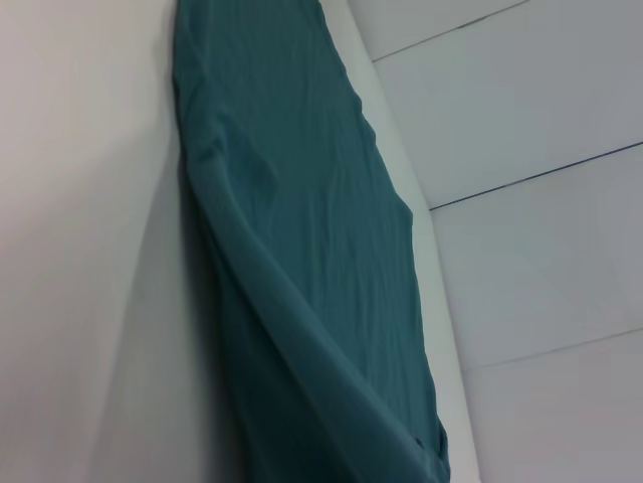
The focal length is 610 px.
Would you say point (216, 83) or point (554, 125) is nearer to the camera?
point (216, 83)

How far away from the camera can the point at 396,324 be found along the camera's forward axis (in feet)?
2.059

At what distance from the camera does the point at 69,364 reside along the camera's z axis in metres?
0.183

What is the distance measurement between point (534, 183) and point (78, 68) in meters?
1.113

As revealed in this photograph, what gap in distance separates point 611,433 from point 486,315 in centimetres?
27.8

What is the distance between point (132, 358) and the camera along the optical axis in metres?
0.211

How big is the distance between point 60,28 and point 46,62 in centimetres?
2.0

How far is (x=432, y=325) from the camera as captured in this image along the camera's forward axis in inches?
34.98

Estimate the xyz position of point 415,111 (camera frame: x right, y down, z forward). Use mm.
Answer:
(181, -243, 1106)

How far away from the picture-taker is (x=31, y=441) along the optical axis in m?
0.164

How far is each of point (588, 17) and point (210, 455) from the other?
3.225 ft

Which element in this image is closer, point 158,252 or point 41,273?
point 41,273

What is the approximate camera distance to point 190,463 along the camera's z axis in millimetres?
226

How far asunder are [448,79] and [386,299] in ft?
1.925

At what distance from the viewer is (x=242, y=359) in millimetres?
265

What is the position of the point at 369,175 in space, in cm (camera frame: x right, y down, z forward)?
(6.2, -8.1, 70.3)

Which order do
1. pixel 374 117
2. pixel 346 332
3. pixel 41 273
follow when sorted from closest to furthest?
pixel 41 273, pixel 346 332, pixel 374 117

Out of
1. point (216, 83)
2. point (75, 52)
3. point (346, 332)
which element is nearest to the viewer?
point (75, 52)

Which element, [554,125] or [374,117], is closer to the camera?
[374,117]

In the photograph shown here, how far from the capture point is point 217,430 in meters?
0.250

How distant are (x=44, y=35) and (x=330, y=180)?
0.334 m

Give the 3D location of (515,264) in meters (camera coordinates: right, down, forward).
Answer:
(0.371, 0.034, 1.138)

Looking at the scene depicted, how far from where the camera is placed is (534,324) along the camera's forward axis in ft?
3.474
